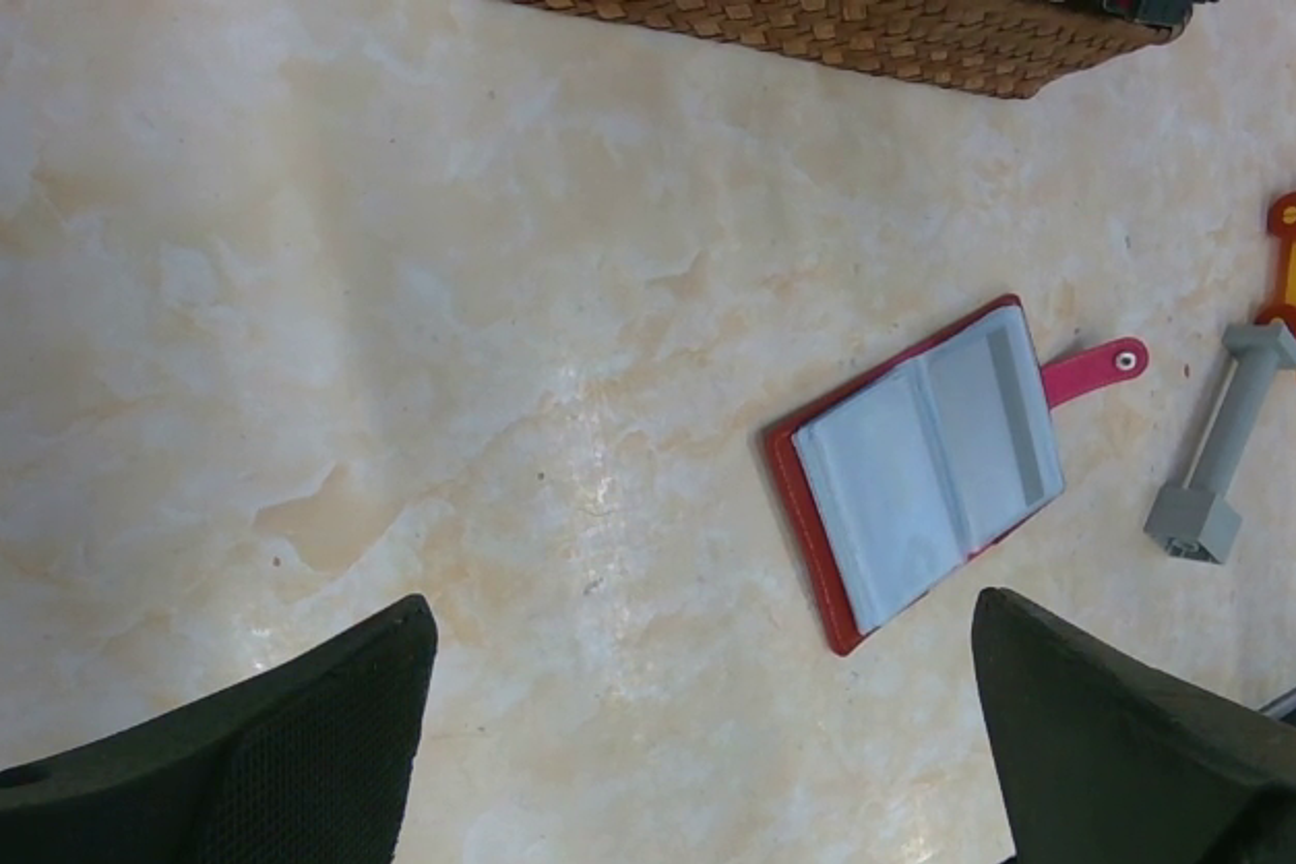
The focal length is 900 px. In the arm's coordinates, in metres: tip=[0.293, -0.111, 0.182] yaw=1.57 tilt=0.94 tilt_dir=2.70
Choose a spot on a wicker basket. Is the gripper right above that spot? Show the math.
Wicker basket: at (982, 46)
Spot straight below the gripper: (450, 532)
Offset right in the picture: about 0.190 m
Offset up in the picture: about 0.183 m
Picture right, in the arm's axes = (cos(yaw), sin(yaw)) = (cos(1.57), sin(1.57)) = (0.001, 1.000)
Picture up, in the arm's axes = (-sin(yaw), cos(yaw)) = (-1.000, 0.001)
Move = offset right * picture right + offset up * picture up = 0.190 * (0.001, 1.000) + 0.183 * (-1.000, 0.001) = (-0.183, 0.190) m
Goal = tip + move = (0.293, -0.111) + (-0.183, 0.190) = (0.110, 0.079) m
Distance to move = sqrt((-0.183)^2 + 0.190^2) = 0.264 m
Lined up (within 0.02 m)? 0.264 >= 0.02, so no
